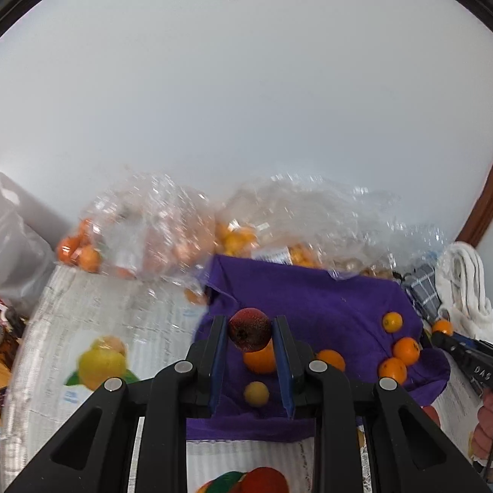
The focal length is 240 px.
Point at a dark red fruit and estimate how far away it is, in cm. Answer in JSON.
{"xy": [249, 327], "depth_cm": 11.2}
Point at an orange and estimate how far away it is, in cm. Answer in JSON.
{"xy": [405, 350], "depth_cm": 24.7}
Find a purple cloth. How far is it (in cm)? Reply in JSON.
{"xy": [329, 314], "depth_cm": 31.1}
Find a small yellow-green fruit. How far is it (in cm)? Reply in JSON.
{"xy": [256, 392], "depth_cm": 18.6}
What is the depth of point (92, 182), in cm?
31.2
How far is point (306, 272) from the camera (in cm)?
32.5
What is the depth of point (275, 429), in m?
0.157
